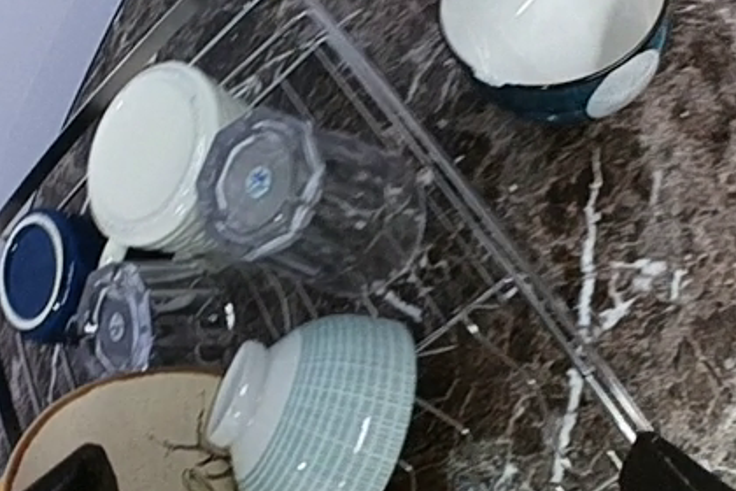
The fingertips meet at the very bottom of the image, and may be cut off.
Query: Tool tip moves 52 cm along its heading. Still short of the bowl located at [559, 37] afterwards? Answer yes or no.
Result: No.
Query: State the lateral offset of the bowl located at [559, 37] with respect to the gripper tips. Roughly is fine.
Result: 10 cm right.
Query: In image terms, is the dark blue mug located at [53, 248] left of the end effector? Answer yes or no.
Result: Yes.
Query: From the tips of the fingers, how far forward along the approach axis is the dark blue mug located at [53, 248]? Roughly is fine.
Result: Around 21 cm.
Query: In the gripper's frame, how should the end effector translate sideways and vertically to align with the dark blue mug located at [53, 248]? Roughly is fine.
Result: 18 cm left; 9 cm down.
